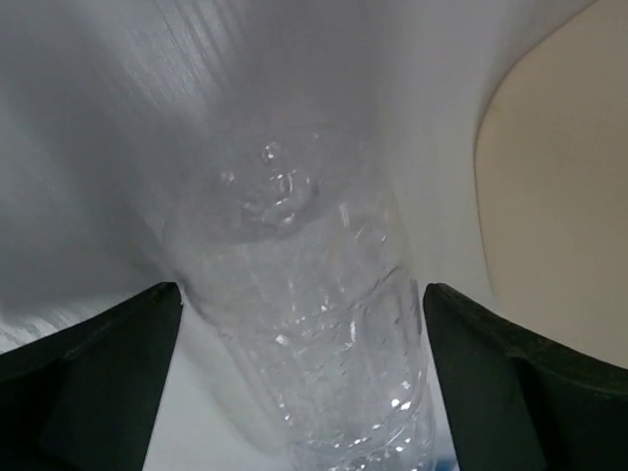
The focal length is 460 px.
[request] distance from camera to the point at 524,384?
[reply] 7.8 cm, roughly.
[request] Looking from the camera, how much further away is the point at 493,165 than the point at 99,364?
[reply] My estimate is 9.3 cm.
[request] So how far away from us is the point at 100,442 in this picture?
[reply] About 9.7 cm.
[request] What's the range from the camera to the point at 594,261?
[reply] Looks like 16.2 cm.
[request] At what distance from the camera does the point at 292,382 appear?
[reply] Roughly 18.7 cm.
